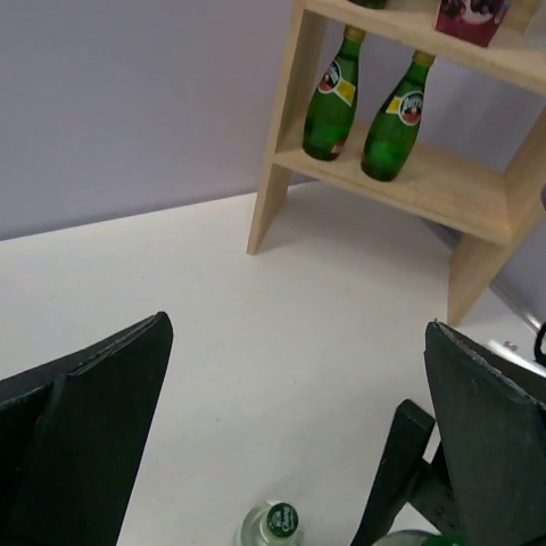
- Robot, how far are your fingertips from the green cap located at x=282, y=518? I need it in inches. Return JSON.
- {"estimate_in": 11}
